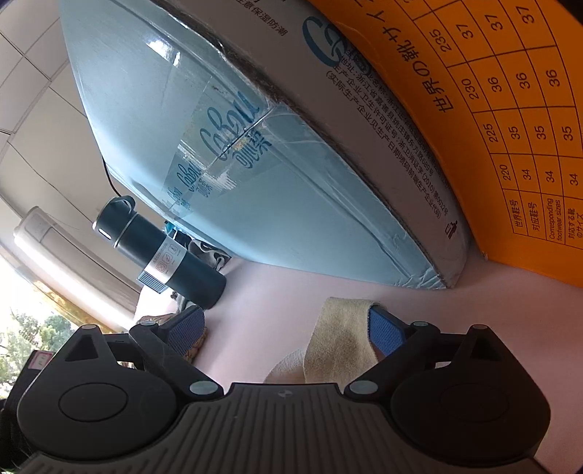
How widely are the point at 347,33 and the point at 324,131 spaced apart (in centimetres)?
3.9

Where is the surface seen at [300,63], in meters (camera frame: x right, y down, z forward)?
(0.006, -0.059, 0.076)

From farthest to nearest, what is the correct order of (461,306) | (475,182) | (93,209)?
1. (93,209)
2. (461,306)
3. (475,182)

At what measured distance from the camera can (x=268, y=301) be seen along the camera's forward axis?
292mm

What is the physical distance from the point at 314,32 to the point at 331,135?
39 millimetres

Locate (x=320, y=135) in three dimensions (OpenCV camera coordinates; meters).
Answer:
(0.012, -0.036, 0.086)

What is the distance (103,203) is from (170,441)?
249.6cm

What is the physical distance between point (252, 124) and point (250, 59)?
2.7 centimetres

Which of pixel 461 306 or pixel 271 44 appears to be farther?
pixel 461 306

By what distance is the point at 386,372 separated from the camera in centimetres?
6.2

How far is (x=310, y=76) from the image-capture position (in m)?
0.078

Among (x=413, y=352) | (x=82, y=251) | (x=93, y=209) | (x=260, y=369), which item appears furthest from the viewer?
(x=93, y=209)

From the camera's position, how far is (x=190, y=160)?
0.156 metres

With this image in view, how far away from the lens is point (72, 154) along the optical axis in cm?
176.7

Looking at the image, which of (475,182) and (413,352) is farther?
(475,182)

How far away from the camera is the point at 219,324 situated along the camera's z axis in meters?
0.352

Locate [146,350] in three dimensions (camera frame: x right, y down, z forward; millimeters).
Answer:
(-40, 32, 68)

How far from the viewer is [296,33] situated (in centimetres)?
7.2

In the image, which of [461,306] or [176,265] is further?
[176,265]

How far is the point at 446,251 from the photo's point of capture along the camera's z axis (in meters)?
0.122

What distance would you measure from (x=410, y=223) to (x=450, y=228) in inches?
1.24

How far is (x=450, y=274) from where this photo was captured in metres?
0.130

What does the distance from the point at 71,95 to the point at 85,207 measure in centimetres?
108.3
